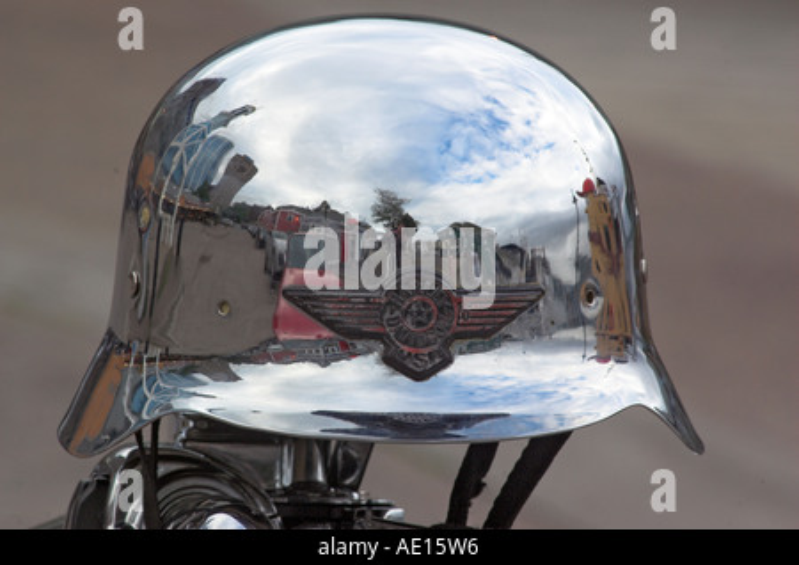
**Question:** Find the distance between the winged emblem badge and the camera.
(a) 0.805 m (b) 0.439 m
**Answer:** (a)

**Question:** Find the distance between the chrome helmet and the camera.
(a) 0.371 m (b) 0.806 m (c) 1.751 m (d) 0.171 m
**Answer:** (b)

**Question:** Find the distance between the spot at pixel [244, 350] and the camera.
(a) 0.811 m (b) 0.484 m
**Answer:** (a)

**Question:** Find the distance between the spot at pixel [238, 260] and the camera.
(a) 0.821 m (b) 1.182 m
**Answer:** (a)

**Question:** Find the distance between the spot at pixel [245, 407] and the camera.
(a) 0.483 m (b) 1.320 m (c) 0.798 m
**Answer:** (c)

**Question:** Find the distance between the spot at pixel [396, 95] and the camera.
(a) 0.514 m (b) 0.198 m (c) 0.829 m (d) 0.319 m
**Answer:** (c)

